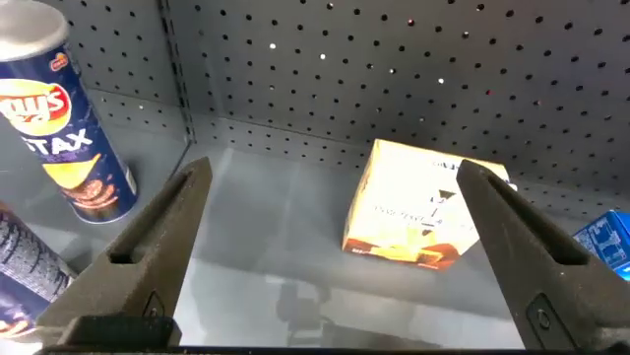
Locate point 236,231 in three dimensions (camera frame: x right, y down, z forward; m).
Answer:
(-0.090, 0.065, 0.384)

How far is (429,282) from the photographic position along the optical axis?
0.373 m

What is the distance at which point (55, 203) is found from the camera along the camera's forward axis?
0.385m

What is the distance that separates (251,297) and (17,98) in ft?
0.850

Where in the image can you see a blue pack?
[604, 247]

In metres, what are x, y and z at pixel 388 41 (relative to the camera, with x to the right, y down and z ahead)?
(0.073, -0.129, 0.306)

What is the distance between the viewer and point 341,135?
0.401 meters

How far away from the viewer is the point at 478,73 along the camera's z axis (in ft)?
1.024

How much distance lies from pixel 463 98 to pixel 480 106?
0.89 inches

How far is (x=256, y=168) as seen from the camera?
17.14 inches

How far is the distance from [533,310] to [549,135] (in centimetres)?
34.6

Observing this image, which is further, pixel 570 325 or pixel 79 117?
pixel 79 117

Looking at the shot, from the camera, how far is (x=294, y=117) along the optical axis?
0.391m

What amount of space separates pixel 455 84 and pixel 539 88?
0.259ft

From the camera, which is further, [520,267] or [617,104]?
[617,104]

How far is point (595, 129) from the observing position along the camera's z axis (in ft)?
1.090

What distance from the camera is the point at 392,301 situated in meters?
0.355

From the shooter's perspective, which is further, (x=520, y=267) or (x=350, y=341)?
(x=350, y=341)
